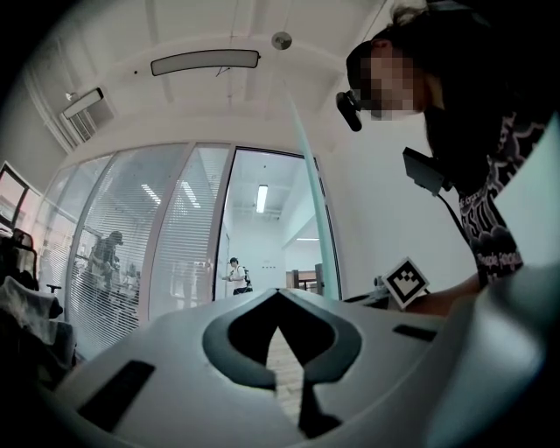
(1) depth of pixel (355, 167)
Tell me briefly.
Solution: 1.15m from the camera.
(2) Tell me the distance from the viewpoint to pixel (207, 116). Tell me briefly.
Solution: Roughly 1.36m.
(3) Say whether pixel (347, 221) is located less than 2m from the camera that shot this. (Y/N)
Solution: Y.
